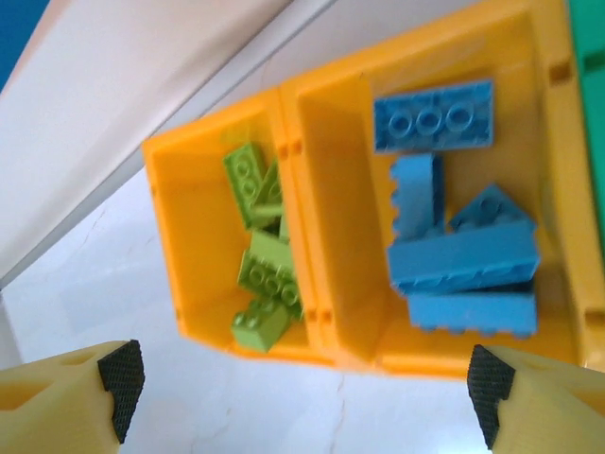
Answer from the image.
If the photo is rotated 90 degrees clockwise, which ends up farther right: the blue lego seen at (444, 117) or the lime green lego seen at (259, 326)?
the blue lego
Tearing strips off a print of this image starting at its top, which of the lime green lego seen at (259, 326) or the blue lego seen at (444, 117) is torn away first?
the blue lego
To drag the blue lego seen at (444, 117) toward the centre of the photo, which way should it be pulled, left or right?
left
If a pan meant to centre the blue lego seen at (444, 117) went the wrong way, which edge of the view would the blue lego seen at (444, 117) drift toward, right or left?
right
